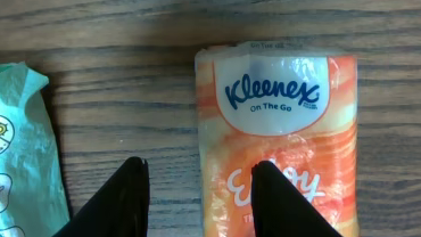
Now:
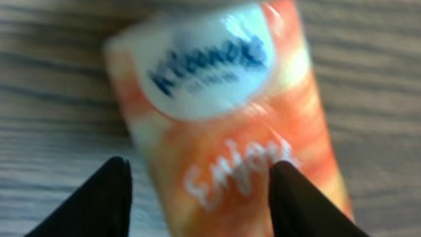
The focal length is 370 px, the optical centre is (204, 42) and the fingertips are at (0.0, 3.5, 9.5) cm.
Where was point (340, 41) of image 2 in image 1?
[409, 46]
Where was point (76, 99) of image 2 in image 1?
[189, 129]
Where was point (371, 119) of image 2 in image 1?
out of view
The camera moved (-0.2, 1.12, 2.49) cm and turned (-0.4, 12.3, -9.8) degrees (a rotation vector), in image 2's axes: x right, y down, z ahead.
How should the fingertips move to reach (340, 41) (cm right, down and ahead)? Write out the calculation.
Same point in image 1: (409, 46)
Lens distortion: small
With the camera's turn undone = (409, 46) rotated by (0.4, -12.3, 9.8) degrees = (312, 69)
Disparity in x = 312 - 340 = -28 px
Pixels from centre = 312 - 204 = 108 px
Depth = (focal length * move right - pixels from centre * move ahead) / disparity = (370 * (-0.2) - 108 * 2.49) / (-28) = (-74 - 268.92) / (-28) = -342.92 / (-28) = 12.2 cm
Right of the camera = (x - centre x) * depth / focal length = (340 - 204) * 12.2 / 370 = 4.5 cm
Down from the camera = (y - centre y) * depth / focal length = (41 - 42) * 12.2 / 370 = 0.0 cm
From the fingertips = (right, down, depth) - fingertips = (4.5, 0.0, 12.2) - (0.0, 3.5, 9.5) = (4.5, -3.5, 2.7) cm
Between the fingers? no
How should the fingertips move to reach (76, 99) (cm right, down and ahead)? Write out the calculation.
Same point in image 1: (189, 129)
Lens distortion: small
With the camera's turn undone = (189, 129) rotated by (0.4, -12.3, 9.8) degrees = (93, 119)
Disparity in y = 119 - 99 = 20 px
Pixels from centre = 119 - 42 = 77 px
Depth = (focal length * move down - pixels from centre * move ahead) / disparity = (370 * 1.12 - 77 * 2.49) / 20 = (414.4 - 191.73) / 20 = 222.67 / 20 = 11.1 cm
Right of the camera = (x - centre x) * depth / focal length = (76 - 204) * 11.1 / 370 = -3.8 cm
Down from the camera = (y - centre y) * depth / focal length = (99 - 42) * 11.1 / 370 = 1.7 cm
From the fingertips = (right, down, depth) - fingertips = (-3.8, 1.7, 11.1) - (0.0, 3.5, 9.5) = (-3.8, -1.8, 1.6) cm
Between the fingers? no
